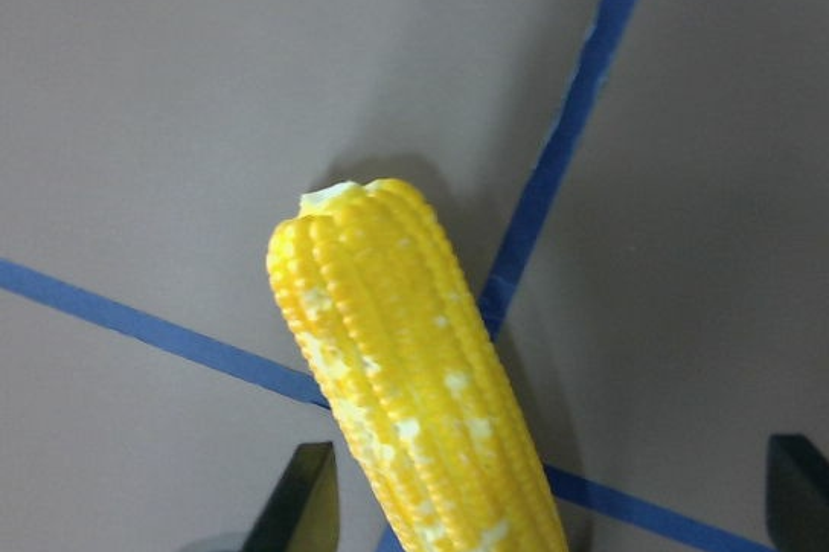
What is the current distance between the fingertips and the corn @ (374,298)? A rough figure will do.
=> ~6 cm
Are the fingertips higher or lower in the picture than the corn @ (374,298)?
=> lower
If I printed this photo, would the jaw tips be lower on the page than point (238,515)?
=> no
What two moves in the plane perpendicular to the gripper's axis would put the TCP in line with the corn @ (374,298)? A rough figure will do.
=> left by 4 cm and up by 3 cm
